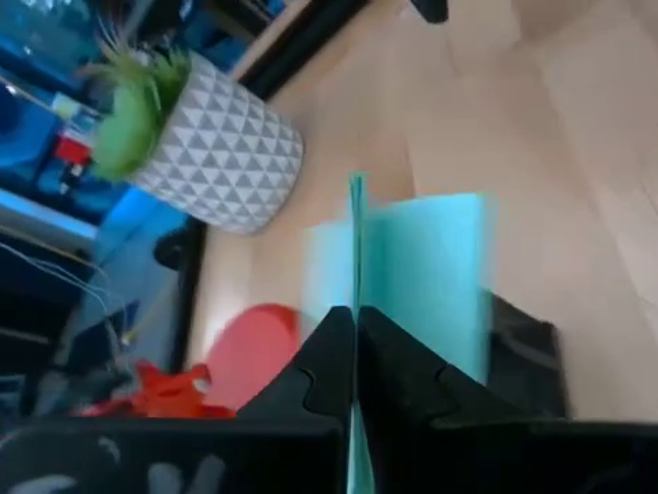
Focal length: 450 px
Which would the camera see as farther away: the spot at 113,110 or the spot at 96,277?

The spot at 96,277.

Find the distance between the spot at 575,353 and the camera. Use inches. Round it.

8 inches.

Work out how far the spot at 542,349 is from the camera's viewpoint. Use inches. Round it.

8 inches.

Given the spot at 429,314 and the spot at 553,328, return the one farther from the camera.

The spot at 553,328.

What distance is there between the spot at 113,110 and the spot at 429,314 (inches)? Round it.

14 inches.

How far into the scene is the spot at 470,232, counting from the camera (inches)? Round it.

5 inches.

how far is the spot at 470,232 from the spot at 96,277 in real life
Use inches. Round it.

185 inches.

